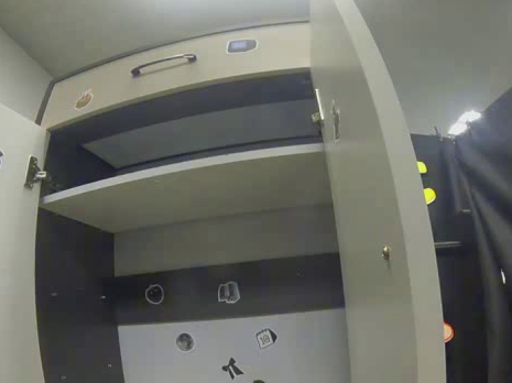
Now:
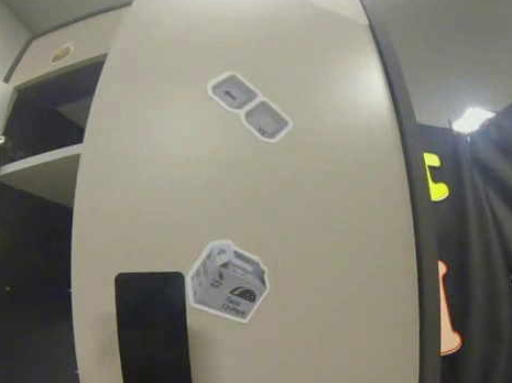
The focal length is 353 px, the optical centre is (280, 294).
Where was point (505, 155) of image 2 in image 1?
[486, 156]
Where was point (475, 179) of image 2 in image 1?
[461, 182]
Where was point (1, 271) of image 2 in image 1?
[51, 281]
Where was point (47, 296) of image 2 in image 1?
[87, 302]
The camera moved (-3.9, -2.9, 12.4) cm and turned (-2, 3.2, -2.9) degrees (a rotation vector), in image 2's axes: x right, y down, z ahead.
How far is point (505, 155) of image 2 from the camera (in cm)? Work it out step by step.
Same point in image 1: (486, 156)
Lens distortion: too large to triangulate
Depth by eye ≈ 90.1 cm
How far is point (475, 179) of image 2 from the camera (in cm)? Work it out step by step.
Same point in image 1: (461, 182)
Lens distortion: too large to triangulate
Depth by eye ≈ 105.3 cm
